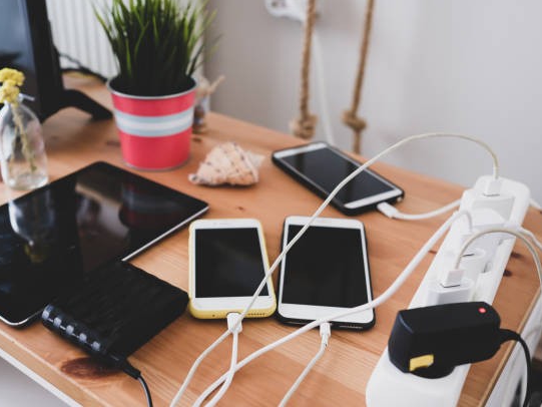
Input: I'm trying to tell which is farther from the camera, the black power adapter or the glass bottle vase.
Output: Probably the glass bottle vase.
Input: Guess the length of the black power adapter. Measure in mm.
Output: 86 millimeters end to end.
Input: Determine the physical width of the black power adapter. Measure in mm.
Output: Around 45 millimeters, I'd say.
